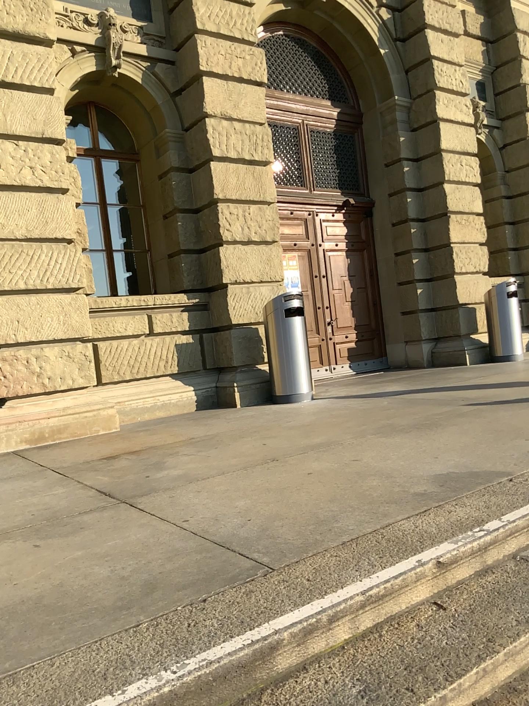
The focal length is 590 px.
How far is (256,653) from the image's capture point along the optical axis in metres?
1.55

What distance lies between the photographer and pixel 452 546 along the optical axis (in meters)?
2.02

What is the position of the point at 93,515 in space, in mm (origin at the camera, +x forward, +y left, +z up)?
(2777, 805, -808)

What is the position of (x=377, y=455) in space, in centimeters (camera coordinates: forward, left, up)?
(348, -68, -65)

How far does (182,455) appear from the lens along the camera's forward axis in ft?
13.3

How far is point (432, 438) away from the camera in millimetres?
3828

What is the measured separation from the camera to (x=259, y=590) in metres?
1.81

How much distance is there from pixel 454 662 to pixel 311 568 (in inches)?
20.1

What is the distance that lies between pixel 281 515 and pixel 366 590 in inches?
29.5

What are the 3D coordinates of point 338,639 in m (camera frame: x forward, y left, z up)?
(1.71, -0.22, -0.86)

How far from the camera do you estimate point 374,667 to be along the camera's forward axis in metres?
1.59

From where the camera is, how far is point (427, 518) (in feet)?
7.45

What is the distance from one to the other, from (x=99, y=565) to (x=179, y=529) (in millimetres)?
409

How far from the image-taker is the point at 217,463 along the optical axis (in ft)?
12.0

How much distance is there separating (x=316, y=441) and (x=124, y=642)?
267 centimetres

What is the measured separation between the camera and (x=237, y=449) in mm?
4082

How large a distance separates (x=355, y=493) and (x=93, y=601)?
130cm
